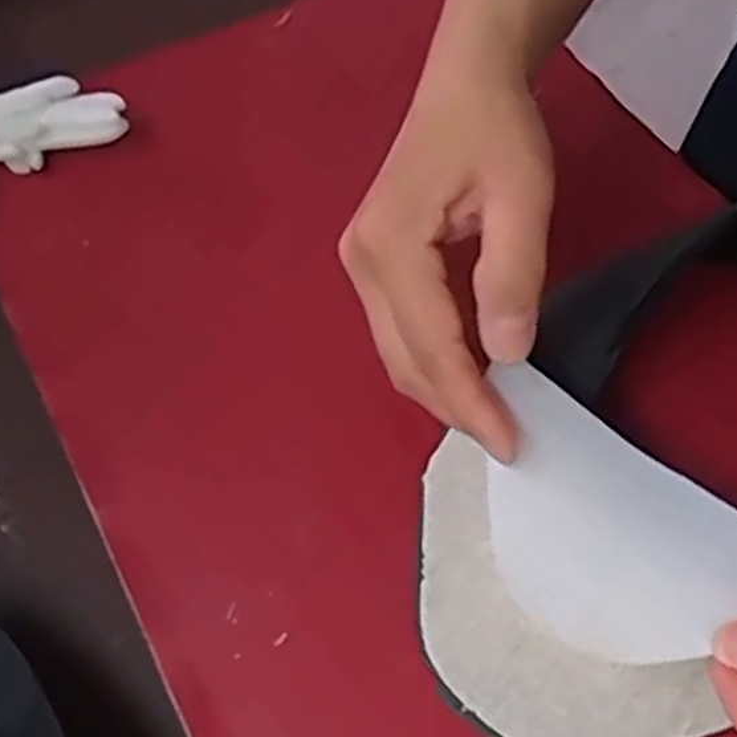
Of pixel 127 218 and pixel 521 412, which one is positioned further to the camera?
pixel 127 218

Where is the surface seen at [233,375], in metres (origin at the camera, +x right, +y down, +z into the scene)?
(-0.057, 0.004, 0.383)

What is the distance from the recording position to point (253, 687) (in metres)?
0.30

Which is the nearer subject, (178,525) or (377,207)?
(377,207)

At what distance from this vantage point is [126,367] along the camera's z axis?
38.6cm

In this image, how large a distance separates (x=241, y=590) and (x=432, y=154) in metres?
0.16

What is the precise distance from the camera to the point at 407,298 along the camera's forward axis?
287mm

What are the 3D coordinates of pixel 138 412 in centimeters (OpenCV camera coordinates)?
(-9.5, 1.9, 37.4)

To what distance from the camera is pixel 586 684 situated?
29.5 centimetres

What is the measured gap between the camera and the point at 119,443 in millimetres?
364

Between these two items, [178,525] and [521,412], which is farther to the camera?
[178,525]

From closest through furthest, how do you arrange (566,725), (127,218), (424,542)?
1. (566,725)
2. (424,542)
3. (127,218)

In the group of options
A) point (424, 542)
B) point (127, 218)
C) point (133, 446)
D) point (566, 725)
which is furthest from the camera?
point (127, 218)

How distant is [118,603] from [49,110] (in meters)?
0.23

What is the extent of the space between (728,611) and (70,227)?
0.32 m

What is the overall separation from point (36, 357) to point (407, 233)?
0.18m

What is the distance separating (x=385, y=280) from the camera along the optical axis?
290 mm

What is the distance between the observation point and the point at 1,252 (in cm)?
40.9

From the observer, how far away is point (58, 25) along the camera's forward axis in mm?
752

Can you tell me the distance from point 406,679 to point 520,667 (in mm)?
38

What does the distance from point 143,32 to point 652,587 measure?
2.323 feet

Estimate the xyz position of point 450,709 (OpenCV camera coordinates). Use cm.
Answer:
(2.7, 11.2, 29.6)

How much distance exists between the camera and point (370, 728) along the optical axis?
295 mm
